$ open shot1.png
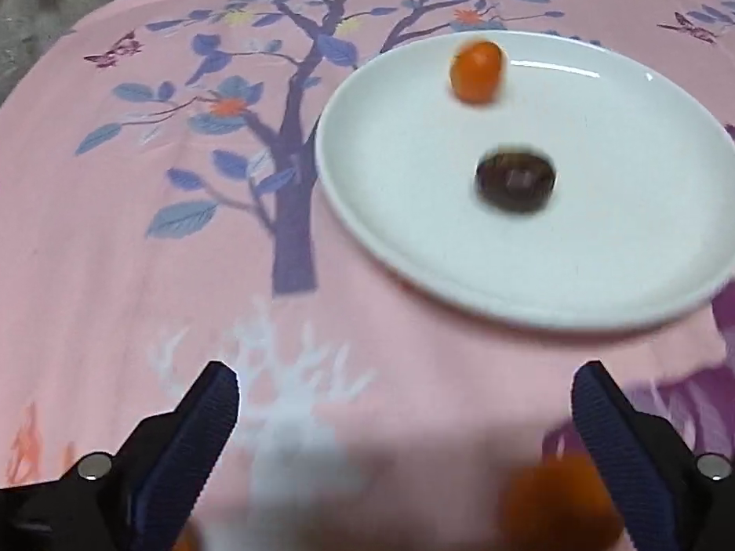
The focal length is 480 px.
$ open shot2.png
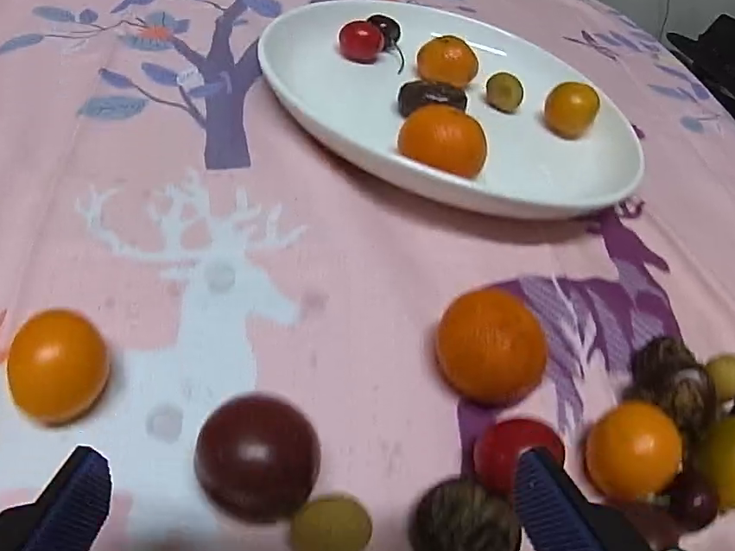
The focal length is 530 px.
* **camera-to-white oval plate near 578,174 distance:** 30.4cm
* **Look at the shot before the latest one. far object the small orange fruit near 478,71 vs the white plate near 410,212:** the small orange fruit
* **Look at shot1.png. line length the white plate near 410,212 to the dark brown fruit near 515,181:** 5.8cm
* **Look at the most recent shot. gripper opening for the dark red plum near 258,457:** 3.7cm
